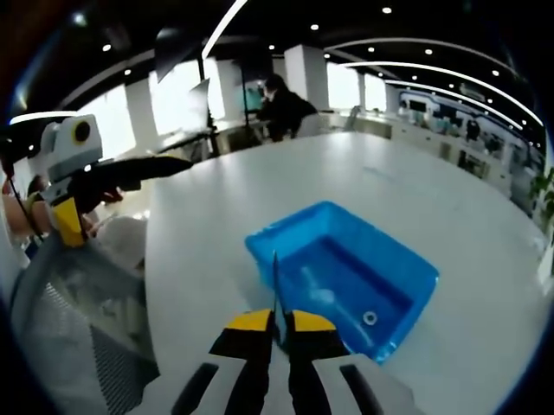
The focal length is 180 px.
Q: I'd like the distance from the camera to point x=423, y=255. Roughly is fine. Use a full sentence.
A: Point x=423, y=255 sits 8 in from the camera.
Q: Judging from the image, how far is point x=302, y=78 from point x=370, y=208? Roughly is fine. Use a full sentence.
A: In the real scene, point x=302, y=78 and point x=370, y=208 are separated by 145 in, point to point.
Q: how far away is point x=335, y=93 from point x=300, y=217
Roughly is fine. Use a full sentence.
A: A straight line from point x=300, y=217 to point x=335, y=93 would be 188 in long.
